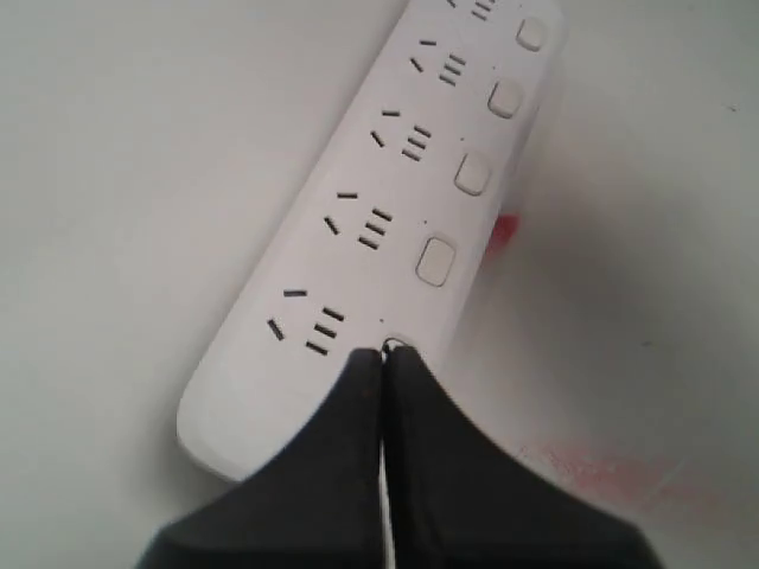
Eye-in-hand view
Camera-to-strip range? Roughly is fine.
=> Around 22 cm.
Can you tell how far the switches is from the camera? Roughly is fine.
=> Around 23 cm.
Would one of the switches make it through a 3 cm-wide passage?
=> Yes.
